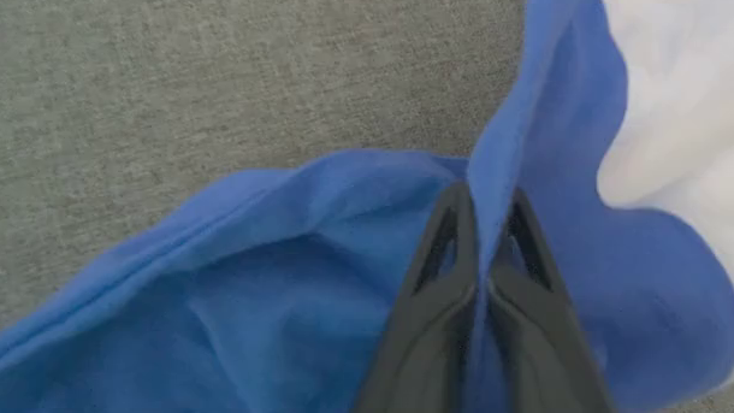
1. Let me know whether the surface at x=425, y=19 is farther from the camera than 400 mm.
no
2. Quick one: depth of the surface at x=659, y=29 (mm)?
166 mm
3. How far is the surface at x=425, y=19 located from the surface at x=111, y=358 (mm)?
113 mm
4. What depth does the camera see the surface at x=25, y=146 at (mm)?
157 mm
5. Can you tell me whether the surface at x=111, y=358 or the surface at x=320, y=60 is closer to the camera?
the surface at x=111, y=358
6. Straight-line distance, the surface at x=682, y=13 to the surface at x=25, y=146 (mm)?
183 mm
